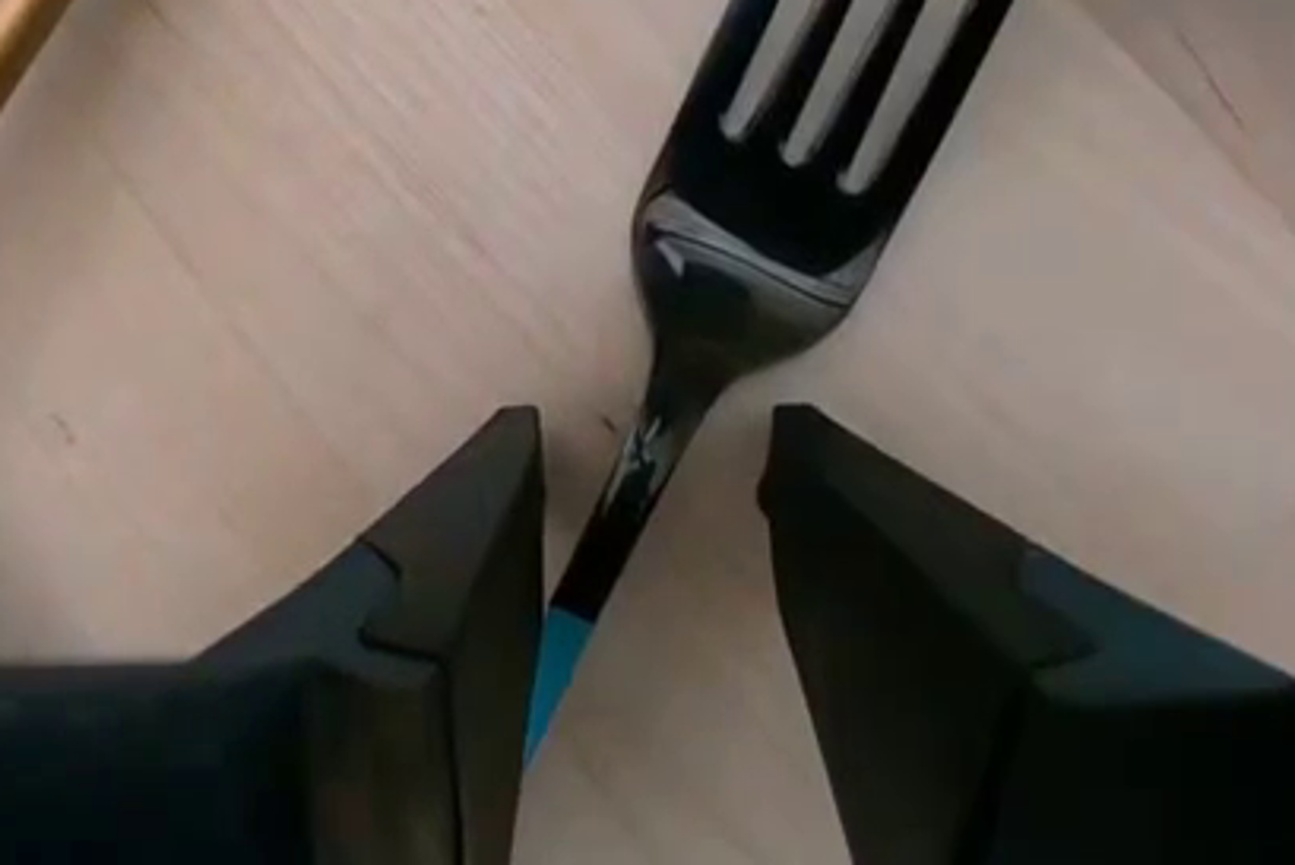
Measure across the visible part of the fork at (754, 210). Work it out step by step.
Real span ≈ 2.3 cm
Edges: (656, 162), (871, 269)
Span in pixels = √((871 - 656)² + (269 - 162)²) = 240 px
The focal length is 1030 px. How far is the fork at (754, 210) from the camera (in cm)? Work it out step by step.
Depth = focal length × real span / span in pixels = 1030 × 2.3 / 240 = 9.9 cm
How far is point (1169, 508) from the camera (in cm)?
9.9
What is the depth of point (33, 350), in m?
0.110
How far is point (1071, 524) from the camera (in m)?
0.100
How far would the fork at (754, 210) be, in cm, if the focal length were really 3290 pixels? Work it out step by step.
Depth = focal length × real span / span in pixels = 3290 × 2.3 / 240 = 31.5 cm
